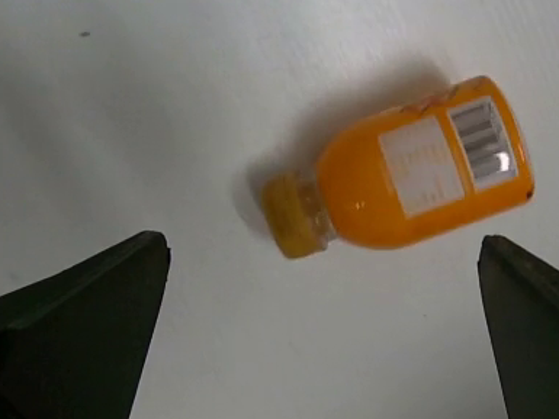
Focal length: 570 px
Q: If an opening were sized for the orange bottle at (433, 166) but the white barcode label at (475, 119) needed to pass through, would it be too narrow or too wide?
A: too wide
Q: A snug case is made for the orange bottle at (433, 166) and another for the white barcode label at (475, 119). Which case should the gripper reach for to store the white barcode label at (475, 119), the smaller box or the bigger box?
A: the smaller box
